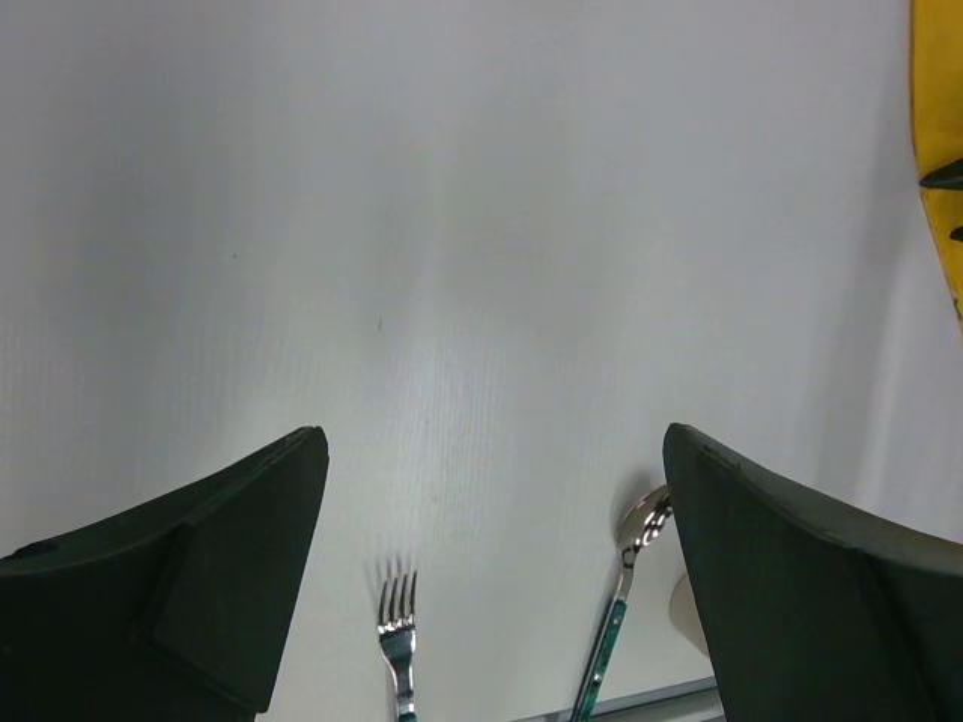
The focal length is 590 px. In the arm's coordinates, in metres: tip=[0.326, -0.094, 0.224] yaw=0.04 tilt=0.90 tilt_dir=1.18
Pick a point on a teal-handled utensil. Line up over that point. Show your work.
Teal-handled utensil: pixel (647, 518)
Where the gripper would land: (328, 372)
Error right in the image ≈ 0.226 m
Error up in the image ≈ -0.118 m
Image right, in the arm's axes = (cos(yaw), sin(yaw)) = (cos(0.04), sin(0.04)) = (0.999, 0.040)
Image up, in the arm's axes = (-sin(yaw), cos(yaw)) = (-0.040, 0.999)
Move = error right · image right + error up · image up = 0.226 · (0.999, 0.040) + (-0.118) · (-0.040, 0.999) = (0.230, -0.109) m
New position = tip + move = (0.326, -0.094) + (0.230, -0.109) = (0.556, -0.203) m
Length of the move = √(0.230² + (-0.109)²) = 0.255 m
Lined up before moving (within 0.02 m)? 0.255 ≥ 0.02, so no
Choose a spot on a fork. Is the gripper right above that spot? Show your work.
Fork: pixel (396, 612)
Where the gripper would land: (328, 372)
Error right in the image ≈ 0.040 m
Error up in the image ≈ -0.156 m
Image right, in the arm's axes = (cos(yaw), sin(yaw)) = (cos(0.04), sin(0.04)) = (0.999, 0.040)
Image up, in the arm's axes = (-sin(yaw), cos(yaw)) = (-0.040, 0.999)
Move = error right · image right + error up · image up = 0.040 · (0.999, 0.040) + (-0.156) · (-0.040, 0.999) = (0.046, -0.154) m
New position = tip + move = (0.326, -0.094) + (0.046, -0.154) = (0.372, -0.248) m
Length of the move = √(0.046² + (-0.154)²) = 0.161 m
Lined up (within 0.02 m)? 0.161 ≥ 0.02, so no
